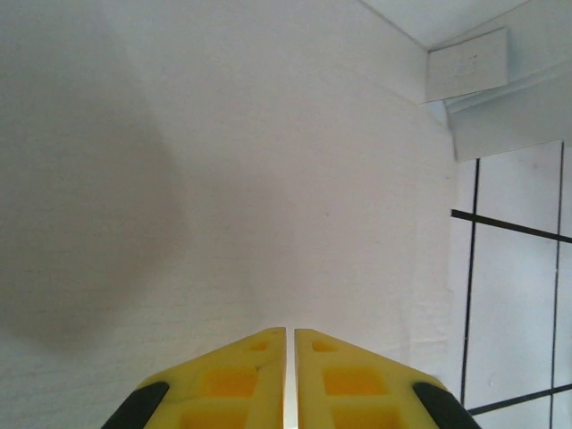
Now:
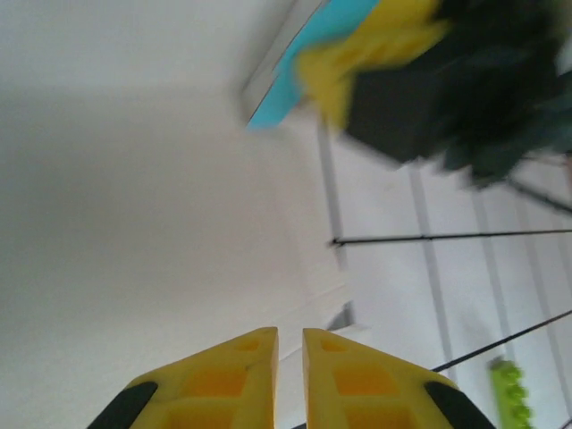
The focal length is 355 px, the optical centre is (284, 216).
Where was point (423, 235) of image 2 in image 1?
[558, 233]
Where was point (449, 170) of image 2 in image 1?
out of view
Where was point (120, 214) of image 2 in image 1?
[250, 114]
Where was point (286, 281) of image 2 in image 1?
[415, 251]
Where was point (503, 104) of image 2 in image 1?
out of view
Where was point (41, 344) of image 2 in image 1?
[133, 262]
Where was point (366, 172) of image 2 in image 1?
[517, 140]
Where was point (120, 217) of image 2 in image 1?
[250, 117]
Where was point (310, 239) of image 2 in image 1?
[447, 205]
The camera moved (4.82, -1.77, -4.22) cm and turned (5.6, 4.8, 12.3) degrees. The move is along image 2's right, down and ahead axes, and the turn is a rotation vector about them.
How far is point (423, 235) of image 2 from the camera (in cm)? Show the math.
In image 1: (558, 233)
Lens distortion: small
Corrected for the turn = (558, 233) rotated by (-5.6, -4.8, -12.3) degrees = (515, 213)
Parallax in x = 515 − 423 = 92 px
Pixels from centre = 515 − 284 = 231 px
Depth = (focal length × move right − pixels from centre × move ahead) / parallax = (355 × 4.82 − 231 × (-4.22)) / 92 = (1711.1 − (-974.82)) / 92 = 2685.92 / 92 = 29.2 cm
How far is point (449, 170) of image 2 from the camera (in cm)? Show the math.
In image 1: out of view, so can't triangulate
Depth by eye ≈ 16.4 cm
